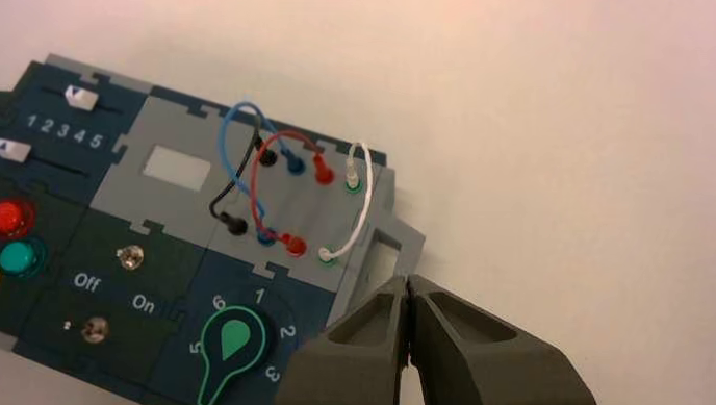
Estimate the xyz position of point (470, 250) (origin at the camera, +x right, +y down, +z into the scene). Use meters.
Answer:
(0.102, 0.043, 0.394)

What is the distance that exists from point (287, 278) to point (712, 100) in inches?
17.52

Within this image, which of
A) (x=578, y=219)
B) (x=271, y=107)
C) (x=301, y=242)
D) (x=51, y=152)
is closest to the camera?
(x=301, y=242)

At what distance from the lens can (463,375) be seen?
0.079 meters

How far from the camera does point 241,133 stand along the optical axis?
0.349m

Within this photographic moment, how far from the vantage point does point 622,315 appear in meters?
0.365

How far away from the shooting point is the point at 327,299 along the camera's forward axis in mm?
304

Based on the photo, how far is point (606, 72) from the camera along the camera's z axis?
0.439 metres

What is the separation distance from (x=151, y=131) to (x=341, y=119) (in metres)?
0.173

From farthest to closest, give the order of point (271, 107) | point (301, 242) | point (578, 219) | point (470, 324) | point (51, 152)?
point (271, 107) > point (578, 219) > point (51, 152) > point (301, 242) > point (470, 324)

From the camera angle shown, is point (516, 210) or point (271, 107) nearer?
point (516, 210)

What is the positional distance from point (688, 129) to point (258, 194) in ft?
1.343

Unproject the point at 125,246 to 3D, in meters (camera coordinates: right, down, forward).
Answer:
(-0.167, 0.032, 0.328)

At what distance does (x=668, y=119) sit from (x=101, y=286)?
51.6cm

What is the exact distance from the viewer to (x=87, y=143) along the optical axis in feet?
1.164

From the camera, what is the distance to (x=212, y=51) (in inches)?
18.90

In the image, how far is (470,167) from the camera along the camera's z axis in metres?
0.419

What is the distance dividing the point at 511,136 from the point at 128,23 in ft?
1.401

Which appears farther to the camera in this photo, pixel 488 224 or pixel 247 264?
pixel 488 224

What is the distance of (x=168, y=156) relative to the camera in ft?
1.142

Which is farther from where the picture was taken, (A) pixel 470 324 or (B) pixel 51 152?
(B) pixel 51 152

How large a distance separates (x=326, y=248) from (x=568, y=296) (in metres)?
0.220

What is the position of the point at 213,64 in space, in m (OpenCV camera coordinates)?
(-0.150, -0.145, 0.475)
